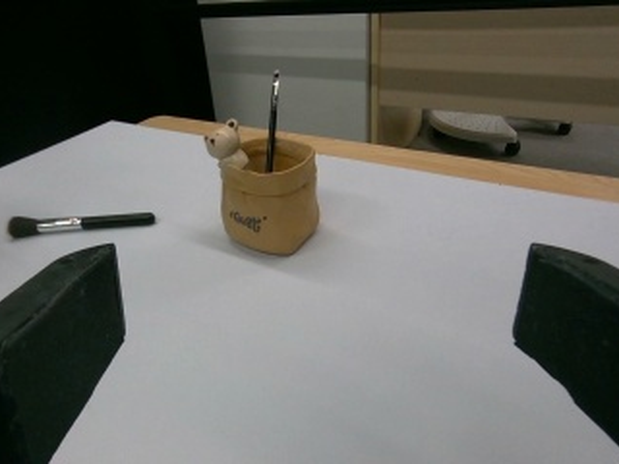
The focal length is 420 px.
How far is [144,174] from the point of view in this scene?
19.77 inches

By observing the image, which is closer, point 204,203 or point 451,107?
point 204,203

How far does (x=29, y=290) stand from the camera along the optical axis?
2.60 inches

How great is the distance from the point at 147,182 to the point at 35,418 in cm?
45.9

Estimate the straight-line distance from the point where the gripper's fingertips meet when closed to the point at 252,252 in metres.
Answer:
0.249

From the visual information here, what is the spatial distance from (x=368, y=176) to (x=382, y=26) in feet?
3.777

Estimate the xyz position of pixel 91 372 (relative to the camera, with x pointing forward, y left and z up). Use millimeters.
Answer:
(74, 40, -26)

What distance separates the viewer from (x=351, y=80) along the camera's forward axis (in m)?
1.531

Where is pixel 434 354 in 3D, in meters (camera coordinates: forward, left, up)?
(0.258, -0.074, -0.074)

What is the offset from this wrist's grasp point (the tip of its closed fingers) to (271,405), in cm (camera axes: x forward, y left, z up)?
(12.0, 2.2, -9.0)

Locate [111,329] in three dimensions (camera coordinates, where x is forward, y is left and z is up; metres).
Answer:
(0.081, 0.040, -0.020)

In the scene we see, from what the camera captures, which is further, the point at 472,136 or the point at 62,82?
the point at 472,136

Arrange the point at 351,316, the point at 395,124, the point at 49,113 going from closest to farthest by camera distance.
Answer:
the point at 351,316
the point at 49,113
the point at 395,124

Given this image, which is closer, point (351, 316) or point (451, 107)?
point (351, 316)

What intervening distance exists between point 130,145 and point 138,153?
0.037 m

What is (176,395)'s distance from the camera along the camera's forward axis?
24.1cm

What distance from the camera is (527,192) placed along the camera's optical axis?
408mm

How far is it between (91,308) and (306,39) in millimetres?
1600

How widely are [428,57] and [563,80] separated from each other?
39.9cm

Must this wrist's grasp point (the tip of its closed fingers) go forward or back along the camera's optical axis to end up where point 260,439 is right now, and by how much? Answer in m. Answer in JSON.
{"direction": "forward", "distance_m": 0.104}

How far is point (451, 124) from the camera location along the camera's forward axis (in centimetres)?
190.0

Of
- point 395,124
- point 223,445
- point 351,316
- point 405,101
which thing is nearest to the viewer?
point 223,445

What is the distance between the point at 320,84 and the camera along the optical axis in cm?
158.2

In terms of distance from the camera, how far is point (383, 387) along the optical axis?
240mm

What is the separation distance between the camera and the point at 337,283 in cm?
31.7

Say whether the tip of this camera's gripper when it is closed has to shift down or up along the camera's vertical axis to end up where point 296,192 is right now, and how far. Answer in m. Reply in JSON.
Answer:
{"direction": "up", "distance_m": 0.037}

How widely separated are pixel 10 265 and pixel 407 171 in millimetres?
400
